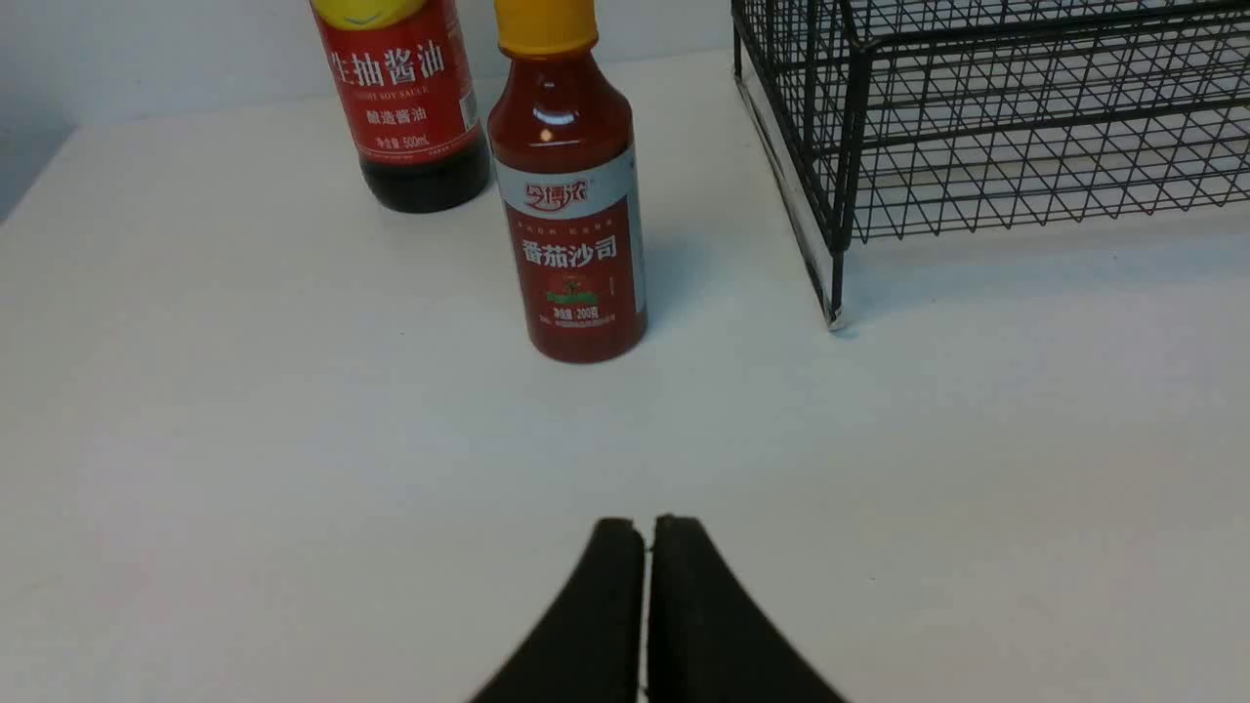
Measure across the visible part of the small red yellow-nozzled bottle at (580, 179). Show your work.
Actual span: about 4.8 cm
Endpoints: (498, 185), (636, 175)
Apparent span = sqrt((636 - 498)^2 + (185 - 175)^2) = 138 px
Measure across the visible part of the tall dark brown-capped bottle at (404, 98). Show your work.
Actual span: about 6.2 cm
Endpoints: (345, 112), (473, 84)
Apparent span = sqrt((473 - 345)^2 + (112 - 84)^2) = 131 px
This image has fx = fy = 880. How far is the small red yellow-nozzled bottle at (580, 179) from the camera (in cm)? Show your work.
Depth = focal length * actual span / apparent span = 880 * 4.8 / 138 = 30.6 cm
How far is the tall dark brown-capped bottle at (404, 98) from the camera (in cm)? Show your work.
Depth = focal length * actual span / apparent span = 880 * 6.2 / 131 = 41.6 cm
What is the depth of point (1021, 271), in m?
0.385
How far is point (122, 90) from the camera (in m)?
0.539
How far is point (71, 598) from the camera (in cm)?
29.2
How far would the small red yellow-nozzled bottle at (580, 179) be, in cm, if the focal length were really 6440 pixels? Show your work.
Depth = focal length * actual span / apparent span = 6440 * 4.8 / 138 = 224.0 cm
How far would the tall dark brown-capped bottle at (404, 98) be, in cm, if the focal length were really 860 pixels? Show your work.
Depth = focal length * actual span / apparent span = 860 * 6.2 / 131 = 40.7 cm
